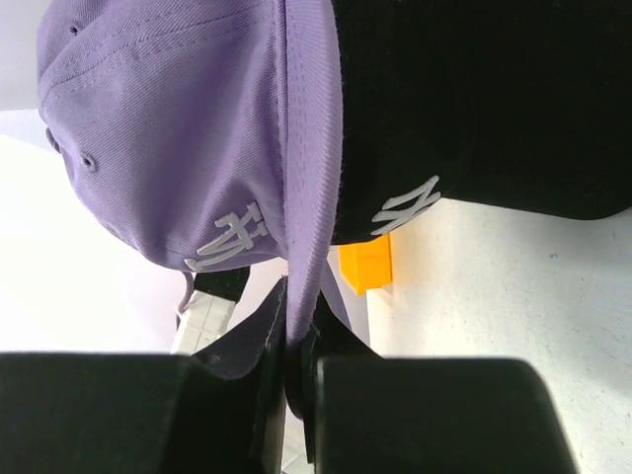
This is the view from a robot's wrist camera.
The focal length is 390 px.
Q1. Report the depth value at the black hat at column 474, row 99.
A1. 14.7 centimetres

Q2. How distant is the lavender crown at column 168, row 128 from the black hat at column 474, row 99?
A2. 11.3 centimetres

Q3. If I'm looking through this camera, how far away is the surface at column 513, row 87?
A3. 14.4 centimetres

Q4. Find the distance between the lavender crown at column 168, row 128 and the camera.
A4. 13.3 centimetres

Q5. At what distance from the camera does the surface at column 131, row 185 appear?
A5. 14.2 centimetres

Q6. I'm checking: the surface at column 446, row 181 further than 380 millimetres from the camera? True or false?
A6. false

